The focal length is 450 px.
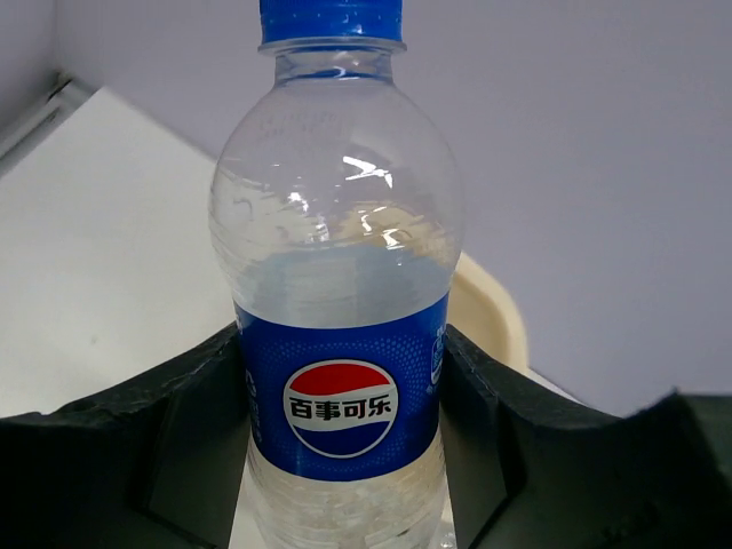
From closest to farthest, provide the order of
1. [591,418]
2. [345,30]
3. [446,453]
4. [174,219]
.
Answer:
1. [591,418]
2. [345,30]
3. [446,453]
4. [174,219]

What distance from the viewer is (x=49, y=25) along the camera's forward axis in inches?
18.33

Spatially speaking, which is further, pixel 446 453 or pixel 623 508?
pixel 446 453

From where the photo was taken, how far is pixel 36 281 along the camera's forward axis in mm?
424

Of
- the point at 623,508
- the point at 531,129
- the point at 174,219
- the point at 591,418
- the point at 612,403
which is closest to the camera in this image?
the point at 623,508

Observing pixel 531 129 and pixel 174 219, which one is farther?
pixel 174 219

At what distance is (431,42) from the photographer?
41.0 centimetres

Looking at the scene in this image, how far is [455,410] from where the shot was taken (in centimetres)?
11.2

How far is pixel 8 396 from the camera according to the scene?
379 millimetres

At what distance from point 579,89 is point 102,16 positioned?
1.583 feet

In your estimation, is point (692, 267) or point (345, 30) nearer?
point (345, 30)

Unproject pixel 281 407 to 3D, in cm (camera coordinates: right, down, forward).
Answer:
(-2.1, 3.2, 11.0)

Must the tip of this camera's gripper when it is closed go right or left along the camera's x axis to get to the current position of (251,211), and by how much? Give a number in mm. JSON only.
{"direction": "left", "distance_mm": 19}

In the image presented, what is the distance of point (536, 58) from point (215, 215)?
1.297 feet

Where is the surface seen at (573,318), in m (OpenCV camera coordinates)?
(0.320, 0.061, 0.689)

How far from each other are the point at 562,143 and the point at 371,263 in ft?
1.438

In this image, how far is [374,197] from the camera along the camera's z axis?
9.5 cm

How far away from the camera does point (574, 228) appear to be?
1.792 feet

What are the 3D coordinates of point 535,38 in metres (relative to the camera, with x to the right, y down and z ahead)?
(0.148, -0.209, 0.388)

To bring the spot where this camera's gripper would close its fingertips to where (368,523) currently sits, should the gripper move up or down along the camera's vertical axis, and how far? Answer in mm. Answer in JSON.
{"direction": "down", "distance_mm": 50}

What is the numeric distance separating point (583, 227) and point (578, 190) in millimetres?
60

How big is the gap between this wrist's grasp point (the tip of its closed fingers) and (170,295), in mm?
404

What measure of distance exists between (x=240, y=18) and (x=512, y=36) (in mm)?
256

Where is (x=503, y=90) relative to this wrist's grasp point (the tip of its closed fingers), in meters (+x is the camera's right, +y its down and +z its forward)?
(0.139, -0.198, 0.281)

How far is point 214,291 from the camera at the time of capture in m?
0.528

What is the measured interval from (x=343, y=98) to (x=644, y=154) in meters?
0.463

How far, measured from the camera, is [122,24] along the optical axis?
461 millimetres
